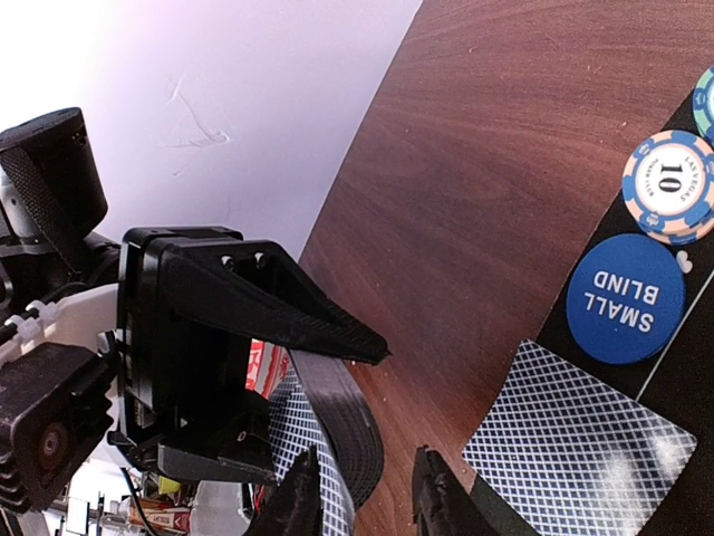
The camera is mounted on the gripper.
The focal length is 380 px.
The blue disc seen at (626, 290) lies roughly 10.5 cm from the fingertips.
